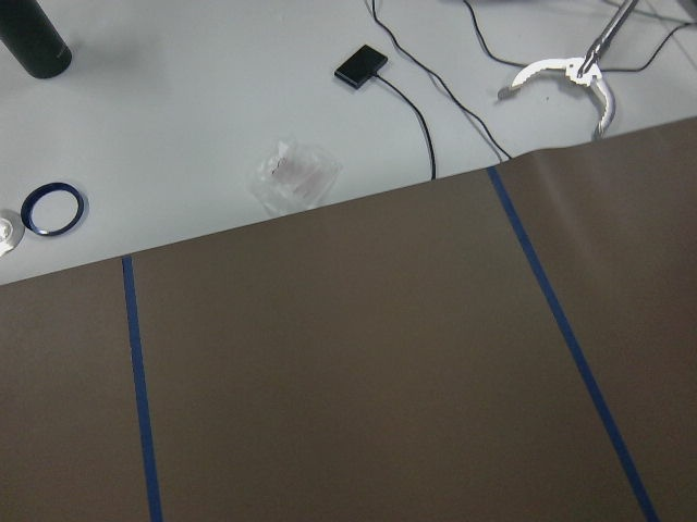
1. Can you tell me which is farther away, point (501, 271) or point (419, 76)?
point (419, 76)
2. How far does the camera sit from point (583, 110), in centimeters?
roughly 62.5 cm
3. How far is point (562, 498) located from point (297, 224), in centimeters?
roughly 34.4 cm
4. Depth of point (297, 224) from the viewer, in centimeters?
roughly 51.7 cm
